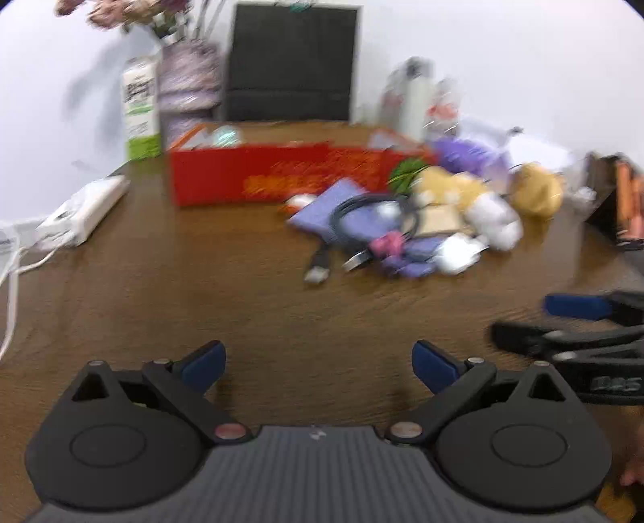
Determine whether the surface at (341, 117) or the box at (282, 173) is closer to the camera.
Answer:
The box at (282, 173)
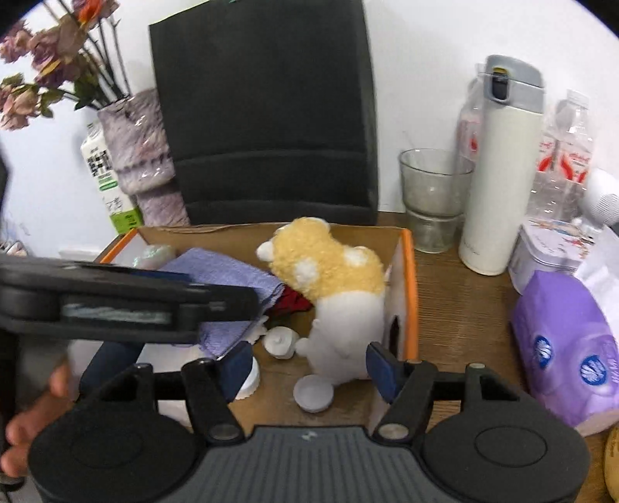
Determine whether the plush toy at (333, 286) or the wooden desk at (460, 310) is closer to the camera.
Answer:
The plush toy
